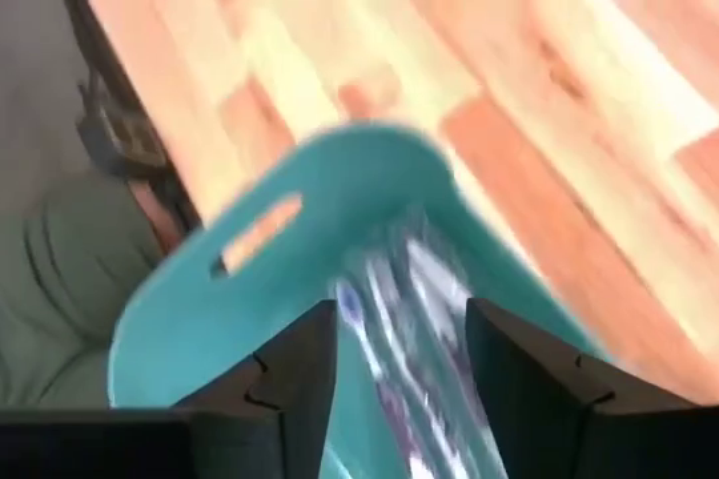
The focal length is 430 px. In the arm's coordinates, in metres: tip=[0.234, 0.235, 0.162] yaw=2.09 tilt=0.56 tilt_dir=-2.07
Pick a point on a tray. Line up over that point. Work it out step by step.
Tray: at (187, 300)
Where the gripper would land: (470, 296)
Gap right in the image ~ -0.129 m
Gap up in the image ~ 0.000 m
Image right, in the arm's axes = (cos(yaw), sin(yaw)) = (cos(2.09), sin(2.09)) = (-0.496, 0.868)
Image up, in the arm's axes = (-sin(yaw), cos(yaw)) = (-0.868, -0.496)
Move = gap right * image right + gap up * image up = -0.129 * (-0.496, 0.868) + 0.000 * (-0.868, -0.496) = (0.064, -0.112) m
Target = tip + move = (0.234, 0.235) + (0.064, -0.112) = (0.298, 0.123) m
Length of the move = sqrt(0.064**2 + (-0.112)**2) = 0.129 m
Lined up to begin with (within 0.02 m)? 0.129 >= 0.02, so no
